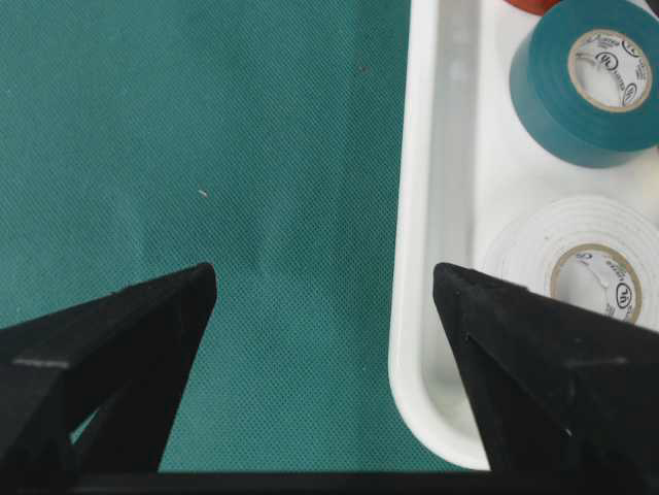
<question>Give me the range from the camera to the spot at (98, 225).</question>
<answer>Roughly 24.9 cm.</answer>
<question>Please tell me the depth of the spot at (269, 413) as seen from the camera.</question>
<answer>Roughly 24.4 cm.</answer>
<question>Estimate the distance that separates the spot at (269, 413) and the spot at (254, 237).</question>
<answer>Roughly 6.6 cm.</answer>
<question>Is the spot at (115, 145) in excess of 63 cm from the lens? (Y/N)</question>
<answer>N.</answer>
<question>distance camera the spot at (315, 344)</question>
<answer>Roughly 25.2 cm.</answer>
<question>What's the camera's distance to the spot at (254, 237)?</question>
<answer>Roughly 25.7 cm.</answer>
